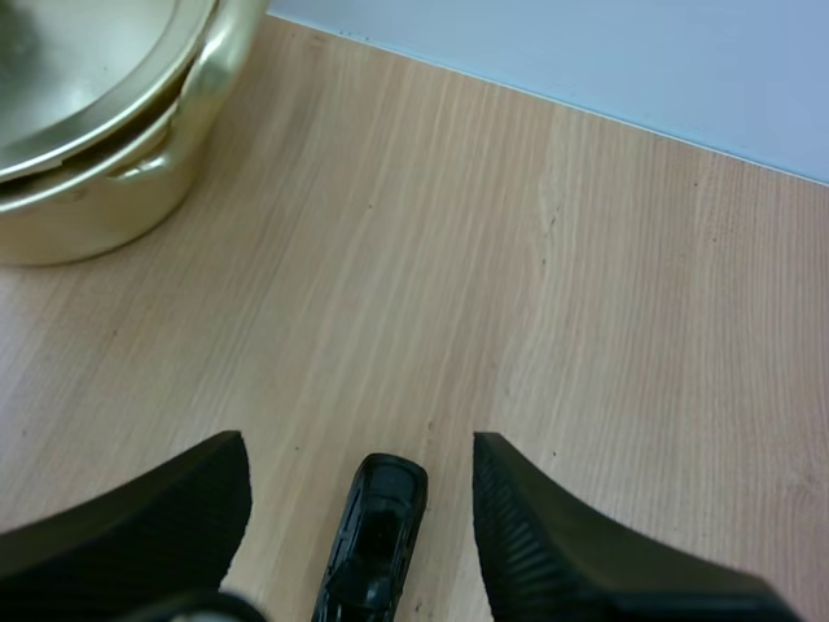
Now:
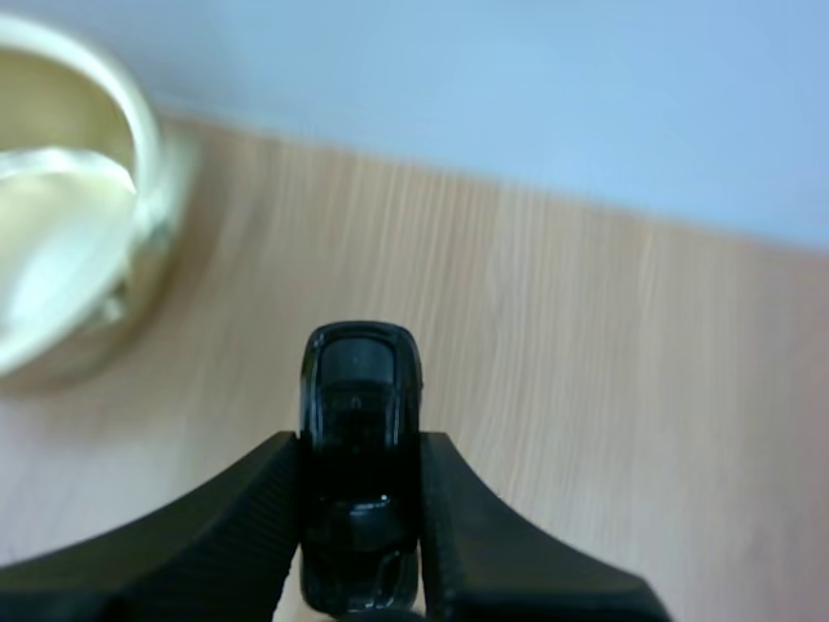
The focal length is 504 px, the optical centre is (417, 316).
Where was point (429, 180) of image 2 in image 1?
[482, 92]
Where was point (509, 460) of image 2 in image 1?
[555, 380]
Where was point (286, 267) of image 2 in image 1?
[329, 166]
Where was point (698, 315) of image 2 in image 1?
[756, 252]
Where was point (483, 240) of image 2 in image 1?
[537, 157]
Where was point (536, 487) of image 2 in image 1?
[582, 409]
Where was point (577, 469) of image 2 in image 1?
[624, 395]
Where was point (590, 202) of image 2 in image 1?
[648, 129]
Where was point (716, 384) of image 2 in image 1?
[772, 322]
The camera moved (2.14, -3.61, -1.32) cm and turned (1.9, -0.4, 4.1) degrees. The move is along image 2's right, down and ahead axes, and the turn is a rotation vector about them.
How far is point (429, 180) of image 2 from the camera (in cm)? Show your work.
Match in image 1: (482, 92)
Lens distortion: small
Corrected for the turn = (482, 92) rotated by (-1.9, 0.4, -4.1) degrees = (469, 107)
Shift in y = 107 - 180 = -73 px
Pixels from centre = 107 - 316 = -209 px
Depth = (focal length * move down - pixels from centre * move ahead) / shift = (504 * (-3.61) - (-209) * (-1.32)) / (-73) = (-1819.44 - 275.88) / (-73) = -2095.32 / (-73) = 28.7 cm
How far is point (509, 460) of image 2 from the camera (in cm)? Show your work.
Match in image 1: (555, 380)
Lens distortion: small
Corrected for the turn = (555, 380) rotated by (-1.9, 0.4, -4.1) degrees = (564, 387)
Shift in y = 387 - 460 = -73 px
Pixels from centre = 387 - 316 = 71 px
Depth = (focal length * move down - pixels from centre * move ahead) / shift = (504 * (-3.61) - 71 * (-1.32)) / (-73) = (-1819.44 - (-93.72)) / (-73) = -1725.72 / (-73) = 23.6 cm
